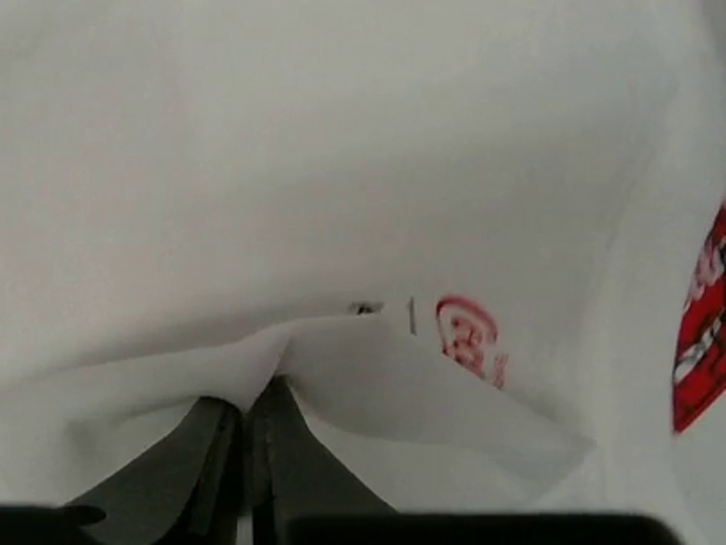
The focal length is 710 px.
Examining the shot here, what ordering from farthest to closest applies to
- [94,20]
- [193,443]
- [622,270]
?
[622,270] → [94,20] → [193,443]

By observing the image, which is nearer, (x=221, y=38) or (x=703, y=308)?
(x=221, y=38)

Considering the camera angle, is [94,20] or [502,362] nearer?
[94,20]

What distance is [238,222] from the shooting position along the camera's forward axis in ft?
0.75

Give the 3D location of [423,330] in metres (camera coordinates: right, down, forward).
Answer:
(0.020, 0.020, 0.241)

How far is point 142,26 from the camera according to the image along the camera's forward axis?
0.22 meters

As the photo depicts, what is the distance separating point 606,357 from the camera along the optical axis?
0.25 meters

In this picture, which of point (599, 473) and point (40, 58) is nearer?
point (40, 58)

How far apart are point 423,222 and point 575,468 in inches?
4.03

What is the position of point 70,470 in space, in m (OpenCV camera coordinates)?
(-0.103, 0.070, 0.236)

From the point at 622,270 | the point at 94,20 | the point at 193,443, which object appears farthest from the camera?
the point at 622,270

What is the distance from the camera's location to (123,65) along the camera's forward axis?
0.22 meters

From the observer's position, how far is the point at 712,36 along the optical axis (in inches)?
9.09

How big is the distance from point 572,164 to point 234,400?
0.15m

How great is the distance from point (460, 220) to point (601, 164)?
4.7 cm

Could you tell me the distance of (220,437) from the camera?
0.335ft

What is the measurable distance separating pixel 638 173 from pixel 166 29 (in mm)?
156

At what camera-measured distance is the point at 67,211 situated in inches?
8.82

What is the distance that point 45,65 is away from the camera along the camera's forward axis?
0.22 meters

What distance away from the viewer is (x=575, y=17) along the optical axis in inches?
8.92

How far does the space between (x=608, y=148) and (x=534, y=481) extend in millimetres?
114

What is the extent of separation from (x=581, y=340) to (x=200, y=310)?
0.423 ft

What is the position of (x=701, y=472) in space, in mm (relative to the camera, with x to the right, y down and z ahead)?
(119, 71, 258)
